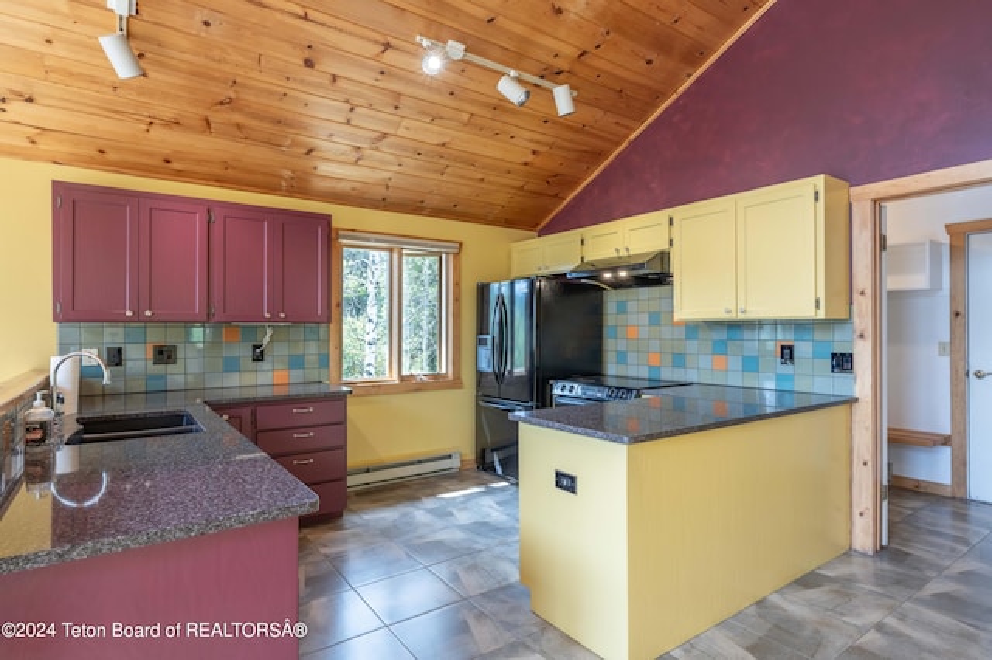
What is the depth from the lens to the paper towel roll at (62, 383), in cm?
264.8
